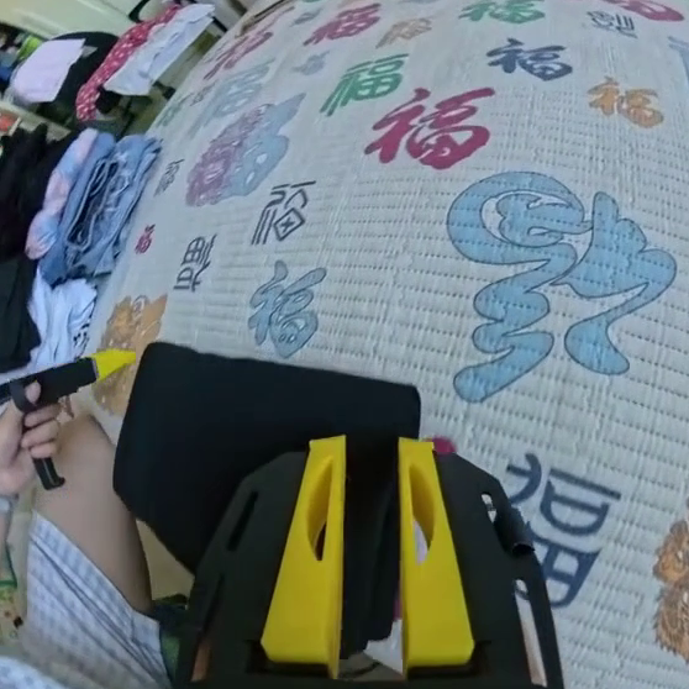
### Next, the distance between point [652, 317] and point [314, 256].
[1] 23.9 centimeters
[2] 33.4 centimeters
1

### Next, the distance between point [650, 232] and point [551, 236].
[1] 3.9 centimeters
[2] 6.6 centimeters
2

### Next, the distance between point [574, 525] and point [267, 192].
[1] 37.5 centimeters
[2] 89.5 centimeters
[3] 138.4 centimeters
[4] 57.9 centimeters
1

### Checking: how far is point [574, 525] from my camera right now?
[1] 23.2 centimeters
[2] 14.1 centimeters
2

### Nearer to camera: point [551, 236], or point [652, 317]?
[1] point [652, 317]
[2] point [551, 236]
1

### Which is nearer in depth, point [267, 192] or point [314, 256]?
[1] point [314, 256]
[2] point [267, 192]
1

